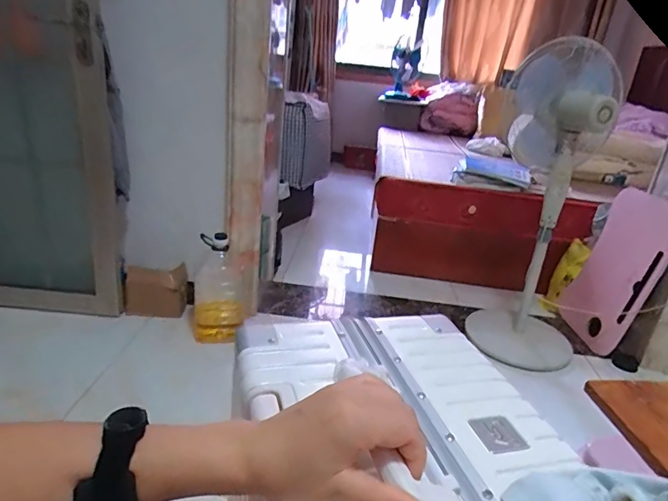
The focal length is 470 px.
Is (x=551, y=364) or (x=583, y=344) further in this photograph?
(x=583, y=344)

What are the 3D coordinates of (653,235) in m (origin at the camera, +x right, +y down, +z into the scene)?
(1.133, -0.054, 1.657)

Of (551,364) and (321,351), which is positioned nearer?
(321,351)

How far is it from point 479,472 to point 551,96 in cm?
162.0

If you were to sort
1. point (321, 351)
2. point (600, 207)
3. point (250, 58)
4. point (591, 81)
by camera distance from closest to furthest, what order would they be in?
1. point (321, 351)
2. point (250, 58)
3. point (591, 81)
4. point (600, 207)

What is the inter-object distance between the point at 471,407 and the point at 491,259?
2018mm

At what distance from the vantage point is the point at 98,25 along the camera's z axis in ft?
3.68

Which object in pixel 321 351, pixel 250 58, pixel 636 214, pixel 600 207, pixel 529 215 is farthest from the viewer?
pixel 529 215

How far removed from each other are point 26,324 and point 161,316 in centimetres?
48.6

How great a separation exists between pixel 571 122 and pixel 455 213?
0.77 m

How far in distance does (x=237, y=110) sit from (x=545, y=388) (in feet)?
4.38

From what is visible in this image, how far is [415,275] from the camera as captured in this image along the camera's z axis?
248.8cm

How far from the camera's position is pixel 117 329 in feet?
5.55

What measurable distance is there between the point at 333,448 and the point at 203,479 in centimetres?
8.9

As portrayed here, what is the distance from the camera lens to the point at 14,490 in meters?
0.29

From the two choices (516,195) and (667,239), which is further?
(516,195)

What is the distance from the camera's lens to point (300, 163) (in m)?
2.35

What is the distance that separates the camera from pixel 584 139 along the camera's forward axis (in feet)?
4.99

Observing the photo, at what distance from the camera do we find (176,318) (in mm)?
1705

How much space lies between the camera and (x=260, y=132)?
145.6 cm

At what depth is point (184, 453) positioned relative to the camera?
0.31 meters

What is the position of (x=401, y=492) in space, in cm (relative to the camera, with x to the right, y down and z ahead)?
(4.2, 15.1, 29.2)

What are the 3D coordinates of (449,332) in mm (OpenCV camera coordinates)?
(137, 97, 554)
